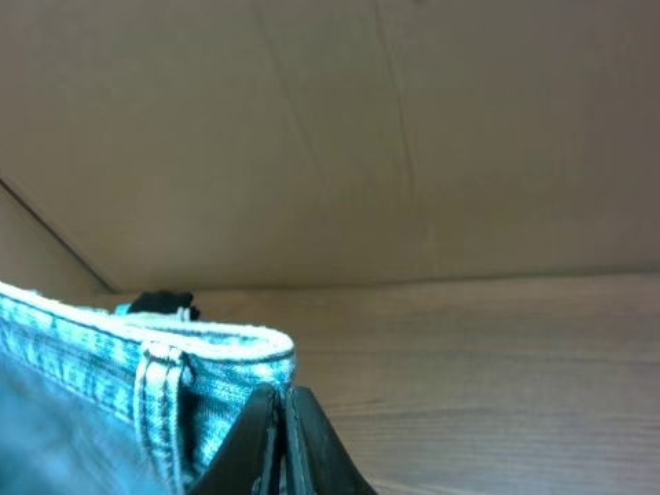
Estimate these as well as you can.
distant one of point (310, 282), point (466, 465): point (310, 282)
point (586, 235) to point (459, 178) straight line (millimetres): 226
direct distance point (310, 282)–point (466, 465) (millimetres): 466
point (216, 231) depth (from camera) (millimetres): 883
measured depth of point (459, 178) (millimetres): 692
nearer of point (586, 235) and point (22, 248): point (586, 235)
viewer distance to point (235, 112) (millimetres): 663
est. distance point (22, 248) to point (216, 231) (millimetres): 500
